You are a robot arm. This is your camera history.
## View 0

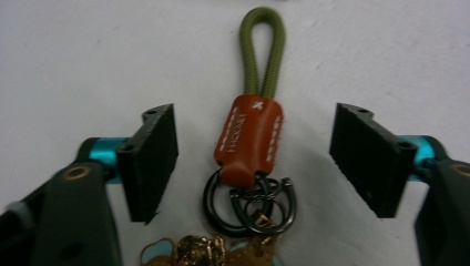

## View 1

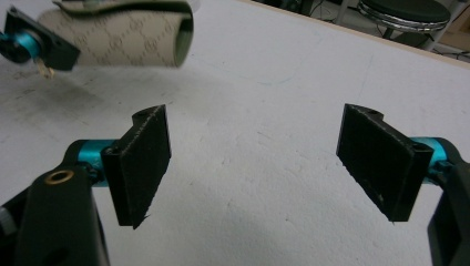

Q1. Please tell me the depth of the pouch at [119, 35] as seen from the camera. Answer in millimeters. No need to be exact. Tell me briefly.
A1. Depth: 167 mm.

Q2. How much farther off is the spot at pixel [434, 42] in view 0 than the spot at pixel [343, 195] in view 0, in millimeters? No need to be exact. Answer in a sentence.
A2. That's about 36 mm.

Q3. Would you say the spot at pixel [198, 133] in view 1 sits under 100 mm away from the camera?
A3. no

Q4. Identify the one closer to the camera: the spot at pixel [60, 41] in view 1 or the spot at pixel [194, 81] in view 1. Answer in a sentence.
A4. That's the spot at pixel [60, 41] in view 1.

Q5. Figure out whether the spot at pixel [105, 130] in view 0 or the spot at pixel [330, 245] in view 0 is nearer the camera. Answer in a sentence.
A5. It looks like the spot at pixel [330, 245] in view 0 is nearer.

